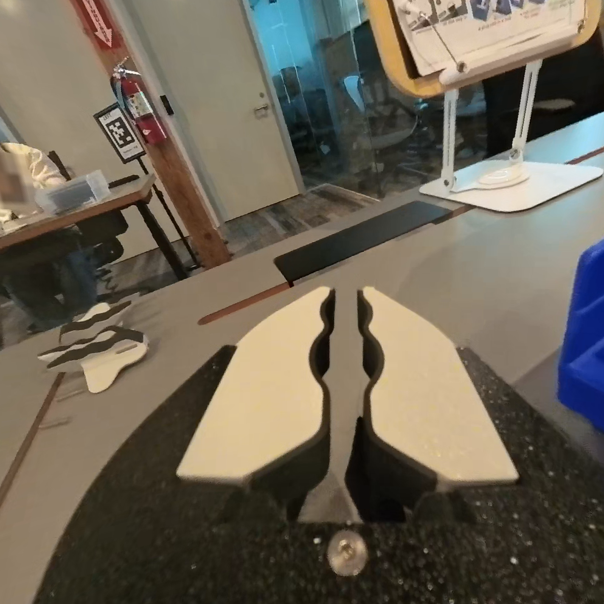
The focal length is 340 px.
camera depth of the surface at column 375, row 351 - 0.09m
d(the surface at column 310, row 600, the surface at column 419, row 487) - 0.03m
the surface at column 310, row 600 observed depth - 0.04m
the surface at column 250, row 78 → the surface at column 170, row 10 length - 0.74m
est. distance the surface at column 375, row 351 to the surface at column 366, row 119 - 3.66m
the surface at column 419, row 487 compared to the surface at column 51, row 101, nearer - the surface at column 419, row 487
